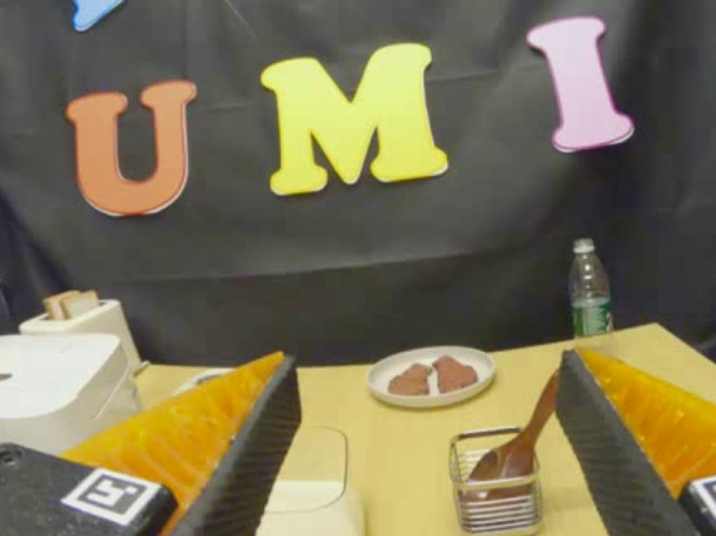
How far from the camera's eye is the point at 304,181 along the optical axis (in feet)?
3.36

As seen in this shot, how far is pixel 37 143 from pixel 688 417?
4.131 ft

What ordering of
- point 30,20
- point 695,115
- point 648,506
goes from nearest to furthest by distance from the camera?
point 648,506
point 695,115
point 30,20

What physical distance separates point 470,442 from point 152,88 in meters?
0.96

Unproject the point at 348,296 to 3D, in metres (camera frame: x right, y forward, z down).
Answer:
(-0.020, 1.043, 0.064)

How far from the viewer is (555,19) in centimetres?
87.8

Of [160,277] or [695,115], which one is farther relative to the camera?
[160,277]

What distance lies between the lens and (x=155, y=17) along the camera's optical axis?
978mm

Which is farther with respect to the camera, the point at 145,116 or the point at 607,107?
the point at 145,116

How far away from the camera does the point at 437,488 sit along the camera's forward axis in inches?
21.02

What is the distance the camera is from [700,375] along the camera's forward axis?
0.61m

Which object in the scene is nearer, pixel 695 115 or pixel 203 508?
pixel 203 508

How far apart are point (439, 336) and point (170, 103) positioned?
76.1 centimetres

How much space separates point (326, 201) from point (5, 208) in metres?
0.77

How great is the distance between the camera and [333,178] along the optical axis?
1020mm

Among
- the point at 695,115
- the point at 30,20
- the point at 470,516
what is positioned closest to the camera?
the point at 470,516

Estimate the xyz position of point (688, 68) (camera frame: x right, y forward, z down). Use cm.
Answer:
(66.2, 84.5, -42.3)

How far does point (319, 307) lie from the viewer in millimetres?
1053

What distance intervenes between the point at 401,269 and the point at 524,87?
0.46 meters

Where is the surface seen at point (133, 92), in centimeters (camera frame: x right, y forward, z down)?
(-49.0, 100.9, -39.5)

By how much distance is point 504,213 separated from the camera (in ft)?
3.18

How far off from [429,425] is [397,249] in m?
0.43

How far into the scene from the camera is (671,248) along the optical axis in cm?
94.4
